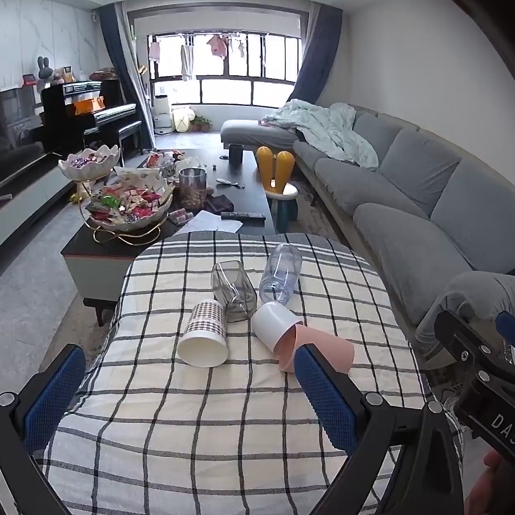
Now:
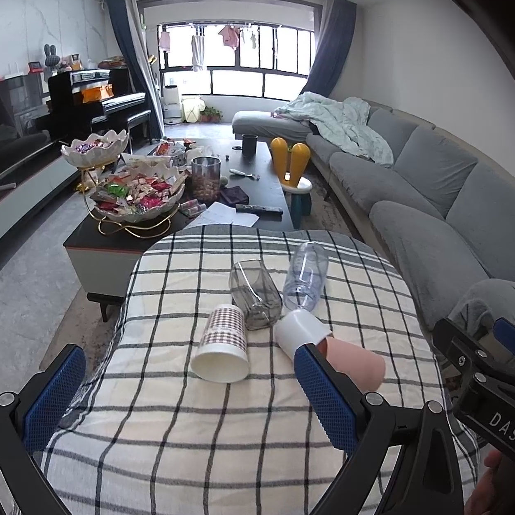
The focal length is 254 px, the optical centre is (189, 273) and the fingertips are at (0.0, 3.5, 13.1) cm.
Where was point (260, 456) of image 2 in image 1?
[240, 432]
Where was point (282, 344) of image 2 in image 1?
[259, 334]
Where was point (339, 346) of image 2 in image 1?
[309, 333]
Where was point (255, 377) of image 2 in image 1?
[234, 362]
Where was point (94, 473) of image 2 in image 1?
[93, 447]
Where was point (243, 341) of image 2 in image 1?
[222, 330]
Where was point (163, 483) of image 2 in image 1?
[154, 455]
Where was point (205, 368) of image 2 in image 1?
[189, 353]
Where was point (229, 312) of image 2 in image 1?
[209, 305]
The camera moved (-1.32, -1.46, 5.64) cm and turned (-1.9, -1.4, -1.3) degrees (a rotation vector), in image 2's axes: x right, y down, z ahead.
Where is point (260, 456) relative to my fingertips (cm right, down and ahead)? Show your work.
In image 1: (240, 432)
Lens distortion: too large to triangulate
Depth by eye ≈ 23.5 cm
Right of the camera ≈ 8.5 cm
Down from the camera ≈ 21.9 cm
From the fingertips = (right, down, depth) − fingertips = (8.5, 21.9, 23.5) − (0.0, 3.5, 13.1) = (8.5, 18.4, 10.4) cm
Would the fingertips close on that exact spot? no
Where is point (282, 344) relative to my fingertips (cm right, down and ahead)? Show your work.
In image 1: (259, 334)
Lens distortion: too large to triangulate
Depth by eye ≈ 31.8 cm
Right of the camera ≈ 12.6 cm
Down from the camera ≈ 9.7 cm
From the fingertips = (right, down, depth) − fingertips = (12.6, 9.7, 31.8) − (0.0, 3.5, 13.1) = (12.6, 6.2, 18.7) cm
Would the fingertips close on that exact spot? no
